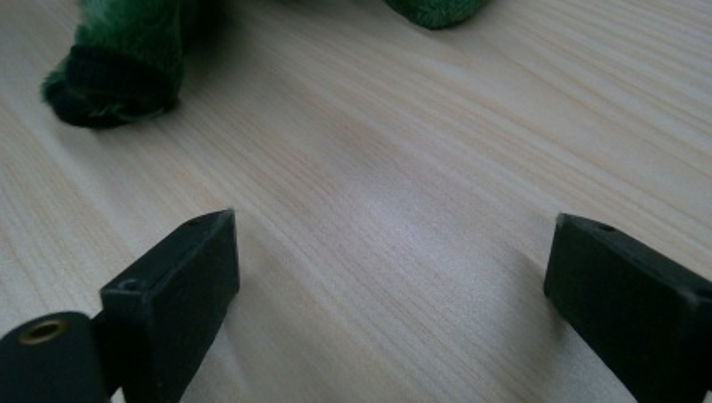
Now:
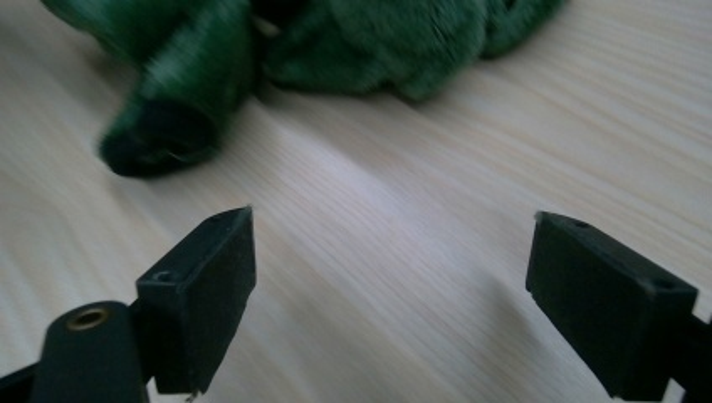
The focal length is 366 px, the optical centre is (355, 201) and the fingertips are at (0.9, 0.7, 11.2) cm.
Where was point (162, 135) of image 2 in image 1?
[99, 91]
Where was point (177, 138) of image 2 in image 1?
[118, 94]
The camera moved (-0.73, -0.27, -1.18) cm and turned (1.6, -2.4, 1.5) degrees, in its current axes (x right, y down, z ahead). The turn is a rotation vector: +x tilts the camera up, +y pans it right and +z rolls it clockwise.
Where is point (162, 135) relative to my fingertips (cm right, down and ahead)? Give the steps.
In image 1: (99, 91)
Lens distortion: small
Without the rotation = (99, 91) rotated by (-1.6, 2.4, -1.5) degrees = (120, 111)
Disparity in x = 120 − 162 = -42 px
Pixels from centre = 120 − 355 = -235 px
Depth = (focal length × move right − pixels from centre × move ahead) / disparity = (366 × (-0.73) − (-235) × (-1.18)) / (-42) = (-267.18 − 277.3) / (-42) = -544.48 / (-42) = 13.0 cm
Right of the camera = (x − centre x) × depth / focal length = (162 − 355) × 13.0 / 366 = -6.9 cm
Down from the camera = (y − centre y) × depth / focal length = (135 − 201) × 13.0 / 366 = -2.3 cm
Offset = (right, down, depth) − fingertips = (-6.9, -2.3, 13.0) − (0.9, 0.7, 11.2) = (-7.8, -3.0, 1.8) cm
Between the fingers? no
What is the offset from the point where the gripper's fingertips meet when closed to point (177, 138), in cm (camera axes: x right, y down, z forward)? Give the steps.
In image 1: (118, 94)
Lens distortion: small
Without the rotation = (118, 94) rotated by (-1.6, 2.4, -1.5) degrees = (138, 113)
Disparity in x = 138 − 177 = -39 px
Pixels from centre = 138 − 355 = -217 px
Depth = (focal length × move right − pixels from centre × move ahead) / disparity = (366 × (-0.73) − (-217) × (-1.18)) / (-39) = (-267.18 − 256.06) / (-39) = -523.24 / (-39) = 13.4 cm
Right of the camera = (x − centre x) × depth / focal length = (177 − 355) × 13.4 / 366 = -6.5 cm
Down from the camera = (y − centre y) × depth / focal length = (138 − 201) × 13.4 / 366 = -2.3 cm
Offset = (right, down, depth) − fingertips = (-6.5, -2.3, 13.4) − (0.9, 0.7, 11.2) = (-7.4, -3.0, 2.2) cm
Between the fingers? no
